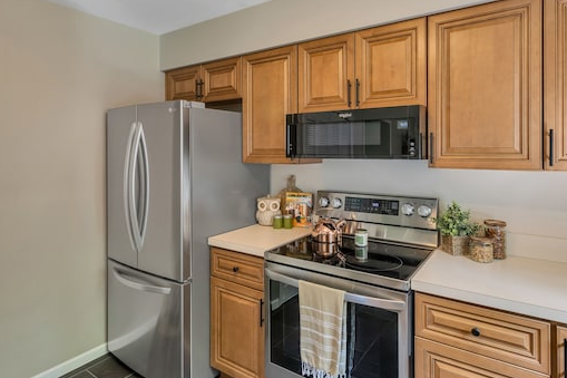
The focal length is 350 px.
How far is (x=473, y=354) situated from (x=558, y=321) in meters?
0.32

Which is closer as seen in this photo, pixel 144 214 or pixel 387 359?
pixel 387 359

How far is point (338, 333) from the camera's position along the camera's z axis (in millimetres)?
1570

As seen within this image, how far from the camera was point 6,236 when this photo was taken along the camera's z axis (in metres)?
1.98

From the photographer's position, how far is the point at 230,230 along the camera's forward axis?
2263 mm

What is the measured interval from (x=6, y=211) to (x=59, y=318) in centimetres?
75

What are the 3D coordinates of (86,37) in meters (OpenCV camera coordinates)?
(-1.29, -0.99, 2.28)

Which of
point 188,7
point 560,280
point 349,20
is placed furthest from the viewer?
point 188,7

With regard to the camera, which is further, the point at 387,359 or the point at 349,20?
the point at 349,20

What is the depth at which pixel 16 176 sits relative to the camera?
1999 millimetres

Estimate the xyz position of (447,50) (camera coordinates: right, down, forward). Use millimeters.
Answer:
(767, -647, 1653)

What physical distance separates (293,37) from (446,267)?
1475 millimetres

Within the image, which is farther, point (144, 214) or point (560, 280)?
point (144, 214)

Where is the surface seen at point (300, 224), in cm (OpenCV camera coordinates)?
(11, 24, 242)

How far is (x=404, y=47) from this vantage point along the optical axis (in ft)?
5.74

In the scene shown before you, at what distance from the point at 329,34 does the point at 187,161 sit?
1.05 metres

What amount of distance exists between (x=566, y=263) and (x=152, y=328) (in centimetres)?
223

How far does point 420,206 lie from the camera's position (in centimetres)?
198

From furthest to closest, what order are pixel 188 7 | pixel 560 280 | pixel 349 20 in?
pixel 188 7 > pixel 349 20 > pixel 560 280

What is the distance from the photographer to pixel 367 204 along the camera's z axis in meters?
2.17

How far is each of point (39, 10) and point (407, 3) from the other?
6.79ft

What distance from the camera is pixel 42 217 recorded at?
2.12 meters

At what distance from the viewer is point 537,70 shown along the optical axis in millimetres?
1467
